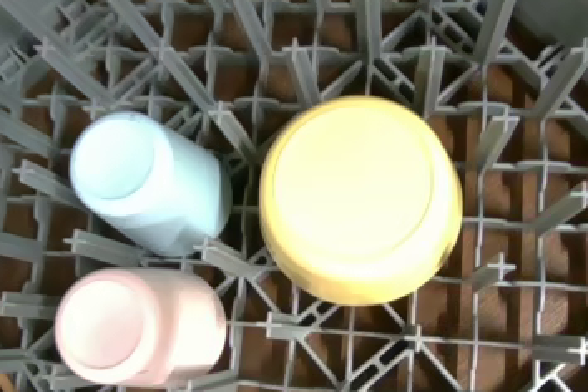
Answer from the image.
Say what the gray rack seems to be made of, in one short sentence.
The gray rack seems to be made of plastic.

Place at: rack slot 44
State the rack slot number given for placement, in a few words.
Rack slot 44

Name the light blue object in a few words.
An upside-down cup

check: width of the bowl near (359, 198) < 60 millimetres? Return a boolean.
False

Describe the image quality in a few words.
Slightly blurry, with bright highlights

